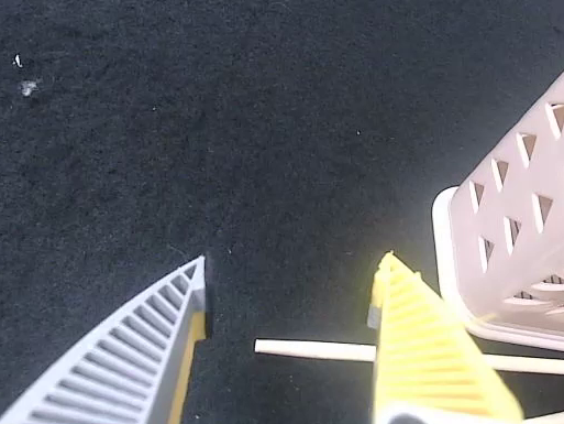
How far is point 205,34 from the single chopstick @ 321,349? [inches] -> 7 inches
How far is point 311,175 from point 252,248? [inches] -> 2 inches
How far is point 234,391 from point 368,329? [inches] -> 2 inches
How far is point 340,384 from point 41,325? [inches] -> 4 inches
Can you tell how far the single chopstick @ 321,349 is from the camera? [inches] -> 8 inches
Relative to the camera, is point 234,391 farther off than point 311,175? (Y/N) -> N
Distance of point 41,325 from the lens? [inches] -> 7 inches
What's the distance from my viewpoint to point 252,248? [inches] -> 8 inches
